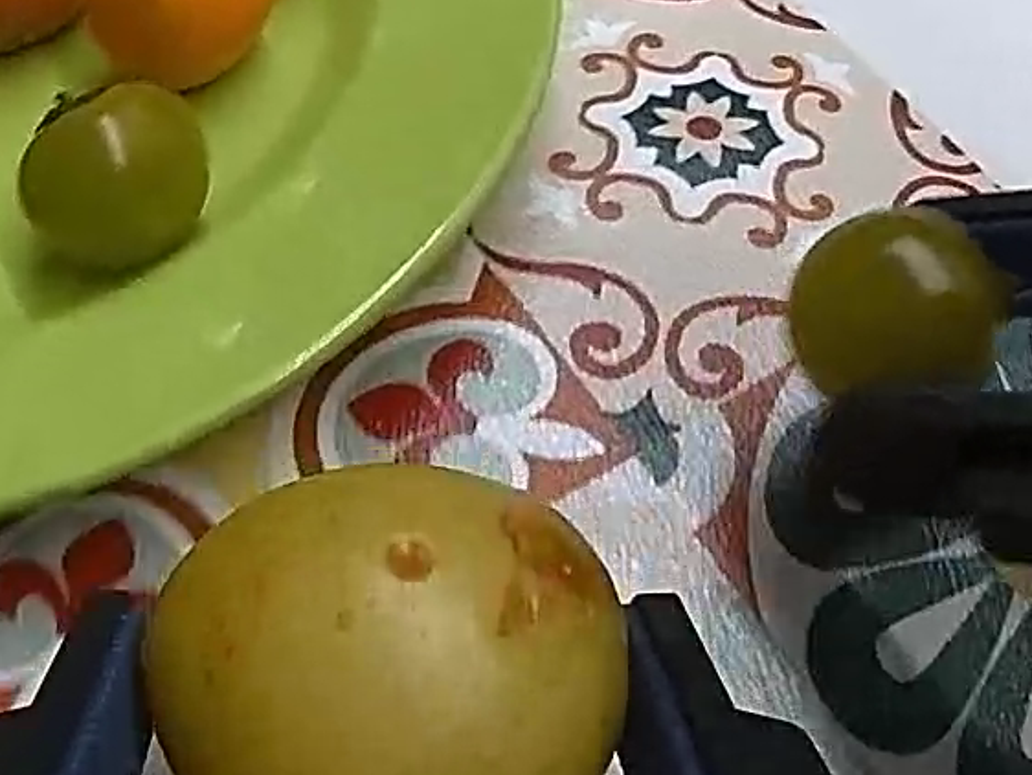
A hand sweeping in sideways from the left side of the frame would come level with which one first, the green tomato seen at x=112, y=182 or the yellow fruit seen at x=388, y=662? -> The green tomato.
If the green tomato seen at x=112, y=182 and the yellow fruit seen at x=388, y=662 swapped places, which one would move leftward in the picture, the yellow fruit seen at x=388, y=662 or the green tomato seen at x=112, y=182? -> The yellow fruit.
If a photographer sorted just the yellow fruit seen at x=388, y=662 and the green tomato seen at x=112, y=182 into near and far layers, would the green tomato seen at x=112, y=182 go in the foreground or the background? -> The background.
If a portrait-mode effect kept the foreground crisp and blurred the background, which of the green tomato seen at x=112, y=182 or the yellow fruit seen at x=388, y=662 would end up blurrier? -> The green tomato.
